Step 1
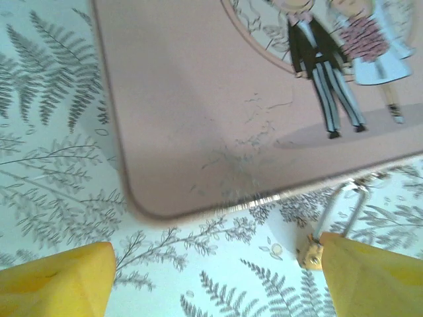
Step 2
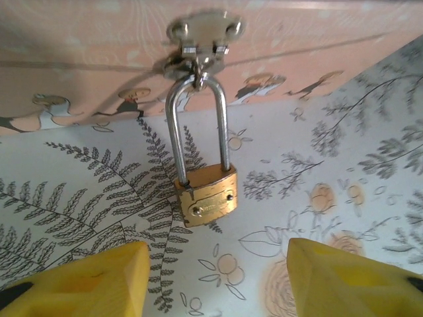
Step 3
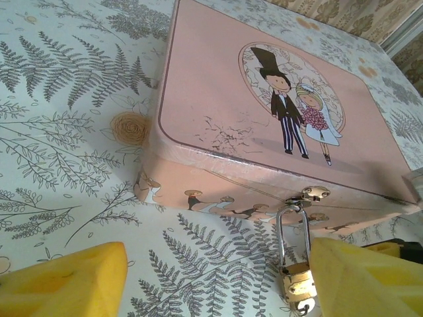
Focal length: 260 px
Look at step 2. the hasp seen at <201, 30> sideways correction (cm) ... 0.5 to the left
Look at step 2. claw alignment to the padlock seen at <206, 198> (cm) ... 0.5 to the left, 0.3 up
